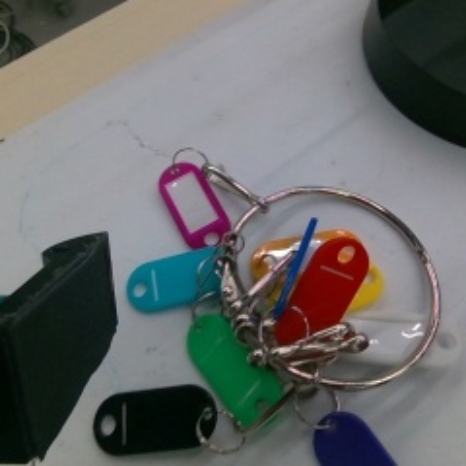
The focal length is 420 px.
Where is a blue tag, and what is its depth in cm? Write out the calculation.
Location: (346, 441)
Opposite edges: (313, 438), (377, 438)
Apparent span = 377 - 313 = 64 px
Physical span ≈ 2.2 cm
Distance = focal length × physical span / apparent span = 420 × 2.2 / 64 = 14.4 cm
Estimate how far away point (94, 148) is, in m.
0.221
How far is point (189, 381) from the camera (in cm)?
16.5
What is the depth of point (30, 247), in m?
0.199
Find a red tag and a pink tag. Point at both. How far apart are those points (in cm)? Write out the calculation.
Red tag: at (334, 274), depth ≈ 14.7 cm
Pink tag: at (200, 218), depth ≈ 19.4 cm
Gap in the image plane ≈ 5.6 cm
Depth gap = 19.4 - 14.7 = 4.7 cm
Distance = √(gap in the image plane² + depth gap²) = √(5.6² + 4.7²) = 7.3 cm
